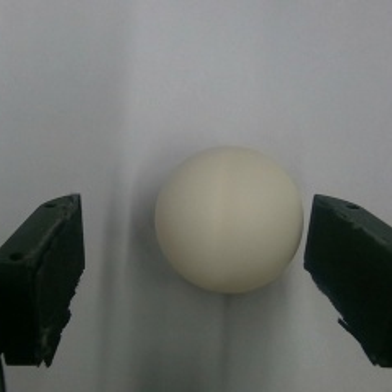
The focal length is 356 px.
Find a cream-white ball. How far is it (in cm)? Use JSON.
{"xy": [227, 221], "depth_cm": 8.5}
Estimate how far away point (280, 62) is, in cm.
12.6
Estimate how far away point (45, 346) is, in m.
0.069
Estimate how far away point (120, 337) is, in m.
0.122
